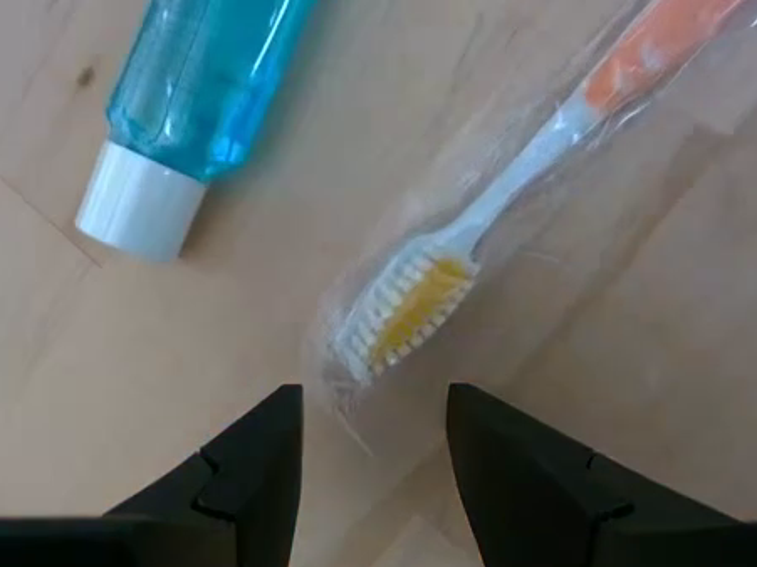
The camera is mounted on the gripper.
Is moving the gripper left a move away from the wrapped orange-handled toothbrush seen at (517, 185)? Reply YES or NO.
YES.
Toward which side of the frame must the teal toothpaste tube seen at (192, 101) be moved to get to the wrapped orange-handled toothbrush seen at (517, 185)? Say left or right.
Right.
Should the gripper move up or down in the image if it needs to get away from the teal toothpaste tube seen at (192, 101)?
Down.
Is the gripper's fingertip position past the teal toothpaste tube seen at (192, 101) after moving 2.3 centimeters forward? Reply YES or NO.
YES.
